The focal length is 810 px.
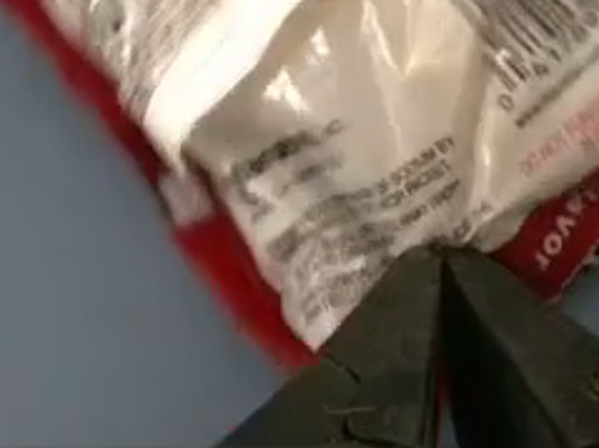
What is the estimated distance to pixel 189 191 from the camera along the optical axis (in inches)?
4.53

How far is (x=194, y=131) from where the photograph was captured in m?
0.106

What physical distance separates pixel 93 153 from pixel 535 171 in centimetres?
7.3

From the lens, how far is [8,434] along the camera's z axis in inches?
4.76

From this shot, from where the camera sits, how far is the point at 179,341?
12.2 centimetres

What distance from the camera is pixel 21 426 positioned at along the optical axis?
121 mm

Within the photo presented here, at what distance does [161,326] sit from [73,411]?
17mm

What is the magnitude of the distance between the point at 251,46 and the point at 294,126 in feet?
0.038

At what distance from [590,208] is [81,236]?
7.7 cm

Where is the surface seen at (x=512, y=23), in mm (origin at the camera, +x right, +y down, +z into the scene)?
(26, -25, 97)

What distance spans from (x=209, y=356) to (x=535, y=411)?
0.062 m

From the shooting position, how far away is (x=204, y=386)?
11.9cm

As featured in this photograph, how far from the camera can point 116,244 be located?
0.129 metres

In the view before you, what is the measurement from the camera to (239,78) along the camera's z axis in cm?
10.3

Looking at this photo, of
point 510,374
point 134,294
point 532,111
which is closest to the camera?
point 510,374

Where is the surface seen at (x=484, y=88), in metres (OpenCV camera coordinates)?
(0.023, -0.017, 0.098)

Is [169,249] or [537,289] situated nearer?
[537,289]

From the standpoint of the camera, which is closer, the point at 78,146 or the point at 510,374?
the point at 510,374

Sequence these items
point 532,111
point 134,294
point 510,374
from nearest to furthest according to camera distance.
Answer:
point 510,374, point 532,111, point 134,294

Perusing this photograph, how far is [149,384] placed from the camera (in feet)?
0.394

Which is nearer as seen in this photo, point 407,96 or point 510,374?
point 510,374

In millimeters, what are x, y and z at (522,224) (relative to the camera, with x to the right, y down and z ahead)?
(28, 0, 100)

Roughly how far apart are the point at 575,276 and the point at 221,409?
2.03 inches
